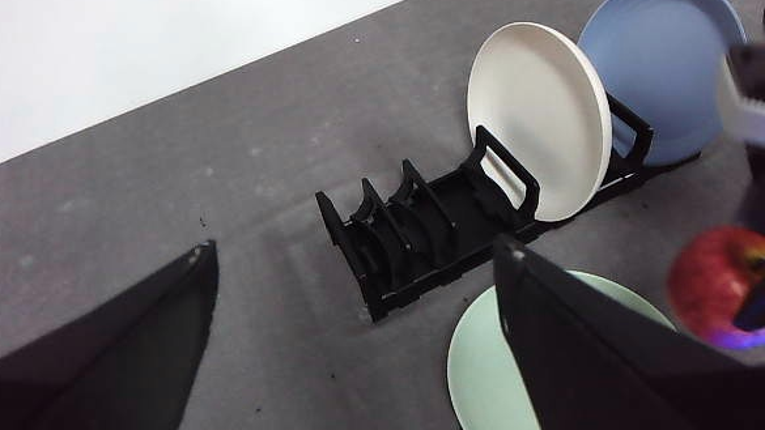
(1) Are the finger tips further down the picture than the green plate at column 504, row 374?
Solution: No.
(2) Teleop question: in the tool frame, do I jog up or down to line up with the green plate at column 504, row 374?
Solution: It's down.
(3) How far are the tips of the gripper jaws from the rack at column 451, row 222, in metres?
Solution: Estimated at 0.441 metres.
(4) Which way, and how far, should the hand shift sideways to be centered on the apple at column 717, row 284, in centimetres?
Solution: Roughly 21.3 centimetres right for the apple at column 717, row 284.
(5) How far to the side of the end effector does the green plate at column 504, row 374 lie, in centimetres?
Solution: Approximately 12.9 centimetres right.
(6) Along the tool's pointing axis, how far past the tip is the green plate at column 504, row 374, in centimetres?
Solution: 30.3 centimetres from the fingertips.
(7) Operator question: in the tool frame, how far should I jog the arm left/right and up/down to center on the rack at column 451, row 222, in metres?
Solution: It's 0.090 metres right and 0.200 metres down in the gripper's frame.
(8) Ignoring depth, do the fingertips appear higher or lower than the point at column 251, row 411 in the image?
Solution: In the image, the fingertips appear higher than the point at column 251, row 411.
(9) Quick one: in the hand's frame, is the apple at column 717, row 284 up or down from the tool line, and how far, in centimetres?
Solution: Go 13.2 centimetres down.
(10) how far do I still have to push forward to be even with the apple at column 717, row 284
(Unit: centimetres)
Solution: The apple at column 717, row 284: 18.5 centimetres.
